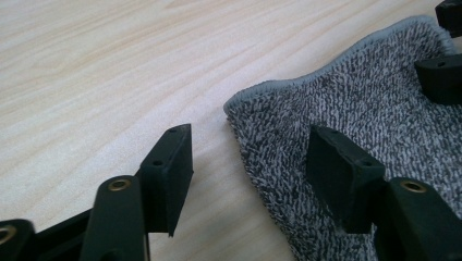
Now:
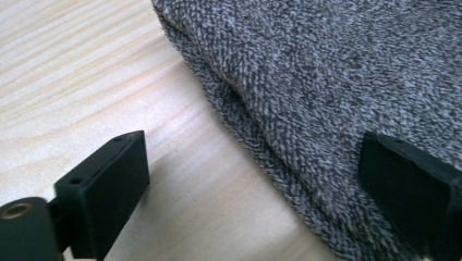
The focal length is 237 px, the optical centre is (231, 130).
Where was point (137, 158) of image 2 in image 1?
on the gripper
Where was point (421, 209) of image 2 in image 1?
on the gripper
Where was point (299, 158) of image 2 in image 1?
moved
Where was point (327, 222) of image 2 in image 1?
moved
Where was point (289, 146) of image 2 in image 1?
moved
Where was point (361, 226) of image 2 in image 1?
moved
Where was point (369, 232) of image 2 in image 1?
moved
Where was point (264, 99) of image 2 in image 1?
moved
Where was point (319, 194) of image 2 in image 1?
moved
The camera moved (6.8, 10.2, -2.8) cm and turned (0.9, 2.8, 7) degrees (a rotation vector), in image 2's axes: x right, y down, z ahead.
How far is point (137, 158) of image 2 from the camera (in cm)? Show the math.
In image 1: it moves with the camera, so can't triangulate
Depth ≈ 8.1 cm
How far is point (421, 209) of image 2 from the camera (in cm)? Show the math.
In image 1: it moves with the camera, so can't triangulate
Depth ≈ 6.3 cm
